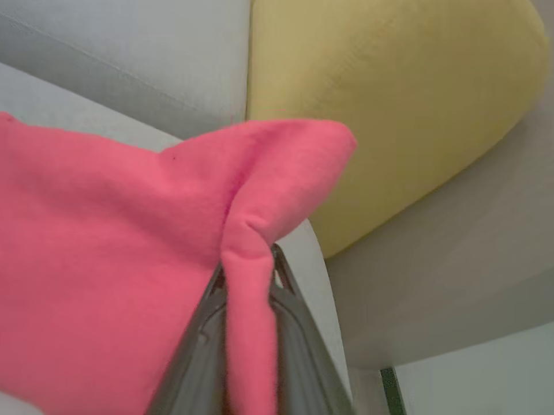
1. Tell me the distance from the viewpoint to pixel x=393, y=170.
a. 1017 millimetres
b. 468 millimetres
b
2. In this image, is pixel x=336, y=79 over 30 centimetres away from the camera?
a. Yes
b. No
a
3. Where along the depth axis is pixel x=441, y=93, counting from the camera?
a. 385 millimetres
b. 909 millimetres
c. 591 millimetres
a
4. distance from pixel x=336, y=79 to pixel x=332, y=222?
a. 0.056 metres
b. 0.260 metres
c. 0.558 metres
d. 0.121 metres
b
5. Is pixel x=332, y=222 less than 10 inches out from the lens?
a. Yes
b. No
b
